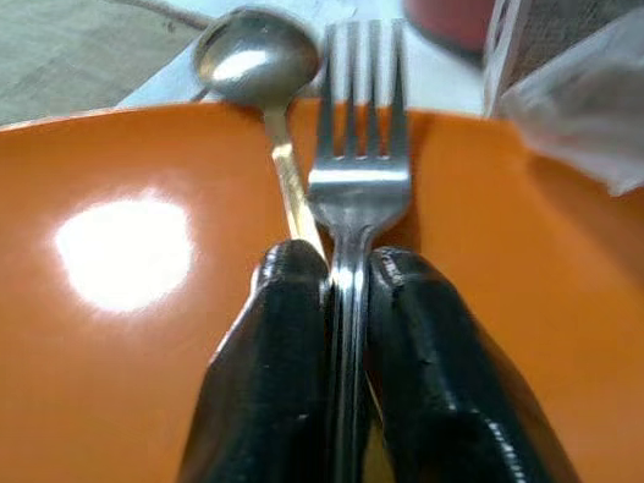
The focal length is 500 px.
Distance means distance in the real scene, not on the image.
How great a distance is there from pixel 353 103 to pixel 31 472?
4.55 inches

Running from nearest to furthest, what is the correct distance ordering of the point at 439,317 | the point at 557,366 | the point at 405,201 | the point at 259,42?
1. the point at 439,317
2. the point at 557,366
3. the point at 405,201
4. the point at 259,42

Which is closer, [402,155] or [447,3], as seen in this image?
[402,155]

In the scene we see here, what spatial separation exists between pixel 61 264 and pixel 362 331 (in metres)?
0.07

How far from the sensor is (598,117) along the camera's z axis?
0.10 metres

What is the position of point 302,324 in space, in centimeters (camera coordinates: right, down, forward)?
(-0.3, 1.2, 7.3)

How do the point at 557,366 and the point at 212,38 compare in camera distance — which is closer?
the point at 557,366

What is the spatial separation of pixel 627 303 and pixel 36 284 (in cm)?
13.0

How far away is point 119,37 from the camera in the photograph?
20.1 cm

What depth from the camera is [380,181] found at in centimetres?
12.4

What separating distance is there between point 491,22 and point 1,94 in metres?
0.17

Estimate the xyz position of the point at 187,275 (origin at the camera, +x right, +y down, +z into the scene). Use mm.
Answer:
(-32, 8, 114)

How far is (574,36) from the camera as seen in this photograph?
0.11m

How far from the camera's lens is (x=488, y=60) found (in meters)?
0.15

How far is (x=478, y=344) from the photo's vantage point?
0.07m

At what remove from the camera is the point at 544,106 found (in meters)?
0.11

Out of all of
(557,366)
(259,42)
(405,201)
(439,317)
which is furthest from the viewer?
(259,42)

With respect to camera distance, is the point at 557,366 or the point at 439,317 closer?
the point at 439,317

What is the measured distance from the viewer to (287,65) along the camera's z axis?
0.516ft

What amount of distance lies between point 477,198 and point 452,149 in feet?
0.05

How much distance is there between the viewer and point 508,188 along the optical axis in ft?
0.41

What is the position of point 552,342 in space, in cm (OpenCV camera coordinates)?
(4.6, 2.0, 10.0)

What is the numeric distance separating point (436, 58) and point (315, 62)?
0.177ft
